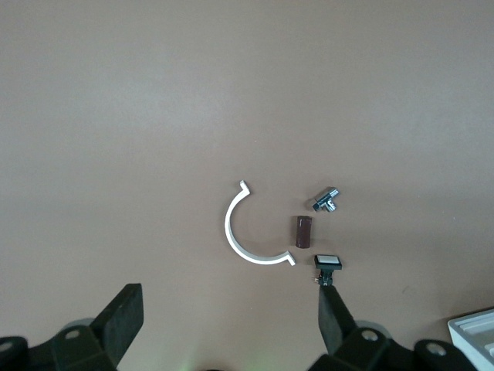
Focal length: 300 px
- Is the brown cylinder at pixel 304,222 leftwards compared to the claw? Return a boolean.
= False
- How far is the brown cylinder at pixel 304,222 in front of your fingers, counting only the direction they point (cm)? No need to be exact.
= 42
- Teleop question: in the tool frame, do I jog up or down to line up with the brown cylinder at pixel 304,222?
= down
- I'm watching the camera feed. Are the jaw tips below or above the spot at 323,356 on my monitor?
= Above
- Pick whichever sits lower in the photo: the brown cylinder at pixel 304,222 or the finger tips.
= The finger tips
